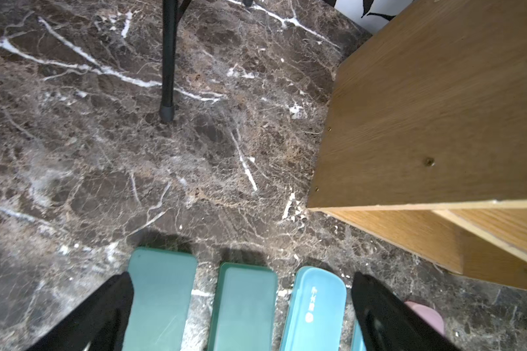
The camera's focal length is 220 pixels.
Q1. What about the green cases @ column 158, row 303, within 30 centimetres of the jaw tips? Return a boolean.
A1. True

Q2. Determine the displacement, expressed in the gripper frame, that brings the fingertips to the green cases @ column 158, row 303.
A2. Left 8.8 centimetres, then down 13.1 centimetres, then forward 7.5 centimetres

